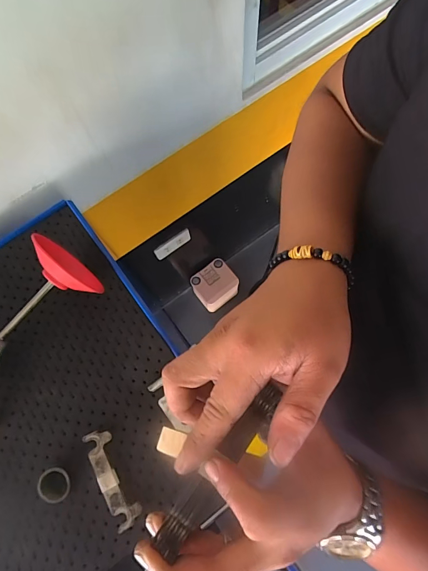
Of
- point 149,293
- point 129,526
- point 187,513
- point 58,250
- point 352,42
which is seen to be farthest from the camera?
point 149,293

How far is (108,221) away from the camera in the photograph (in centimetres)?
74.7

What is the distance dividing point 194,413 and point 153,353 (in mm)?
263

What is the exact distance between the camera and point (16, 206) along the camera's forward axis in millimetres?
572

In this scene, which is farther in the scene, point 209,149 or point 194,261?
point 194,261

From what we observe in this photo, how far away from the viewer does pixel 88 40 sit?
42.7 centimetres

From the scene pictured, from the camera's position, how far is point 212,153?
790 mm

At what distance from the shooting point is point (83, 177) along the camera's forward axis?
62.9 centimetres

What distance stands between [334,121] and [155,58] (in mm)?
337

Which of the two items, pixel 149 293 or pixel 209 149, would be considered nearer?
pixel 209 149

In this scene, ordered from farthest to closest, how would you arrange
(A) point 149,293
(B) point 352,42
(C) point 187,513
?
(A) point 149,293 > (B) point 352,42 > (C) point 187,513

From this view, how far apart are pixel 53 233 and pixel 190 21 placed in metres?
0.37

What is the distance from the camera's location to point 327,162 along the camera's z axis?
1.018 feet

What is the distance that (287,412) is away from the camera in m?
0.20

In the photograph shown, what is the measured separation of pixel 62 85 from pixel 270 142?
56.9 centimetres

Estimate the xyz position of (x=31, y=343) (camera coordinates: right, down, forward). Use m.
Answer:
(-0.264, 0.083, 0.508)

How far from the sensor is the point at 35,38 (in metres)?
0.39

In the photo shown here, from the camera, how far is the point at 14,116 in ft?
1.54

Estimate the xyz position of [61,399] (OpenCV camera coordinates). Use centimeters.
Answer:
(-20.9, 15.6, 48.1)

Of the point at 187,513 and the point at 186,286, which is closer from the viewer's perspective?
the point at 187,513

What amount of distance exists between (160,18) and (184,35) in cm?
6.4

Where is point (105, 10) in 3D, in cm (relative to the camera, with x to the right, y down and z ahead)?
(-12.2, -30.8, 39.3)

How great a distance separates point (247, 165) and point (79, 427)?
28.94 inches
